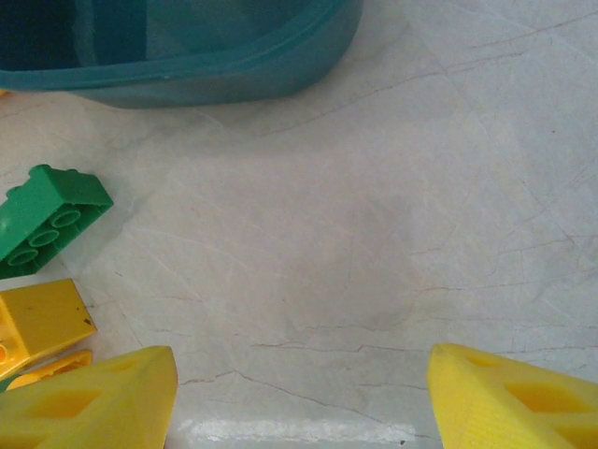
Side of the green lego seen at x=47, y=220 with respect to the end effector: left or right? left
Right or left: which way to slide the gripper toward the yellow lego seen at x=37, y=323? left
gripper pushed 18 cm where it points... still short of the green lego seen at x=47, y=220? no
